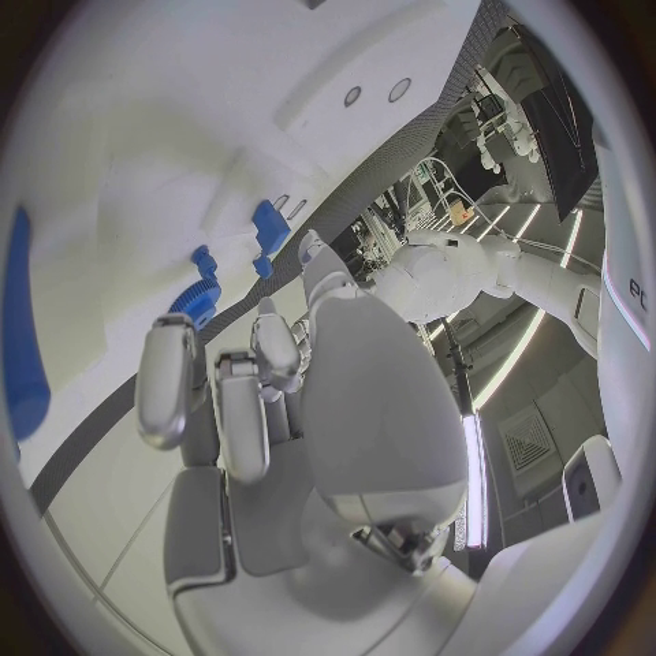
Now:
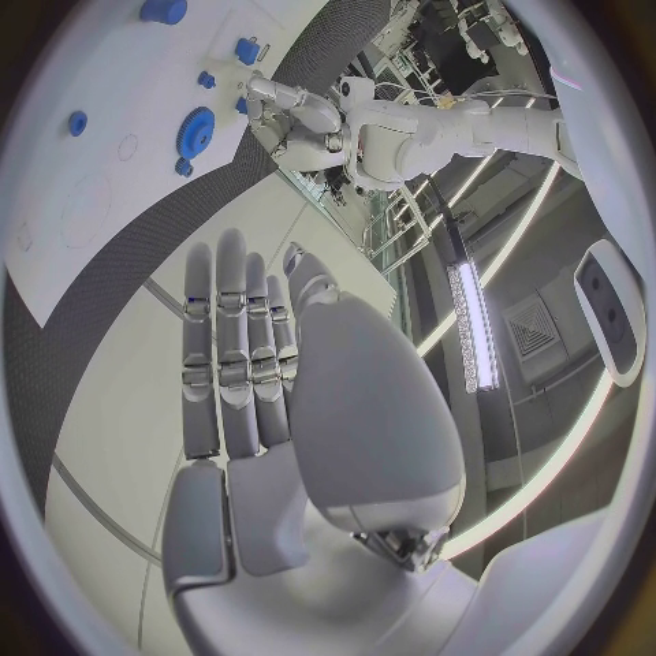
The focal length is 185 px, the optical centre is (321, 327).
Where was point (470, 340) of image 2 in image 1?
[465, 499]
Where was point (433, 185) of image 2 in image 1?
[447, 327]
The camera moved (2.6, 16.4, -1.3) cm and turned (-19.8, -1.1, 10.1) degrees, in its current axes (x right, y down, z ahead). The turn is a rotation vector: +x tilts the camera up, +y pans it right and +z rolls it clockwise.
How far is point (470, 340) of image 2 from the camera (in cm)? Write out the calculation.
Match in image 1: (465, 499)
Lens distortion: too large to triangulate
Depth ~ 49.7 cm
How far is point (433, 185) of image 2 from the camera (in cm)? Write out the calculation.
Match in image 1: (447, 327)
Lens distortion: too large to triangulate
Depth ~ 58.1 cm
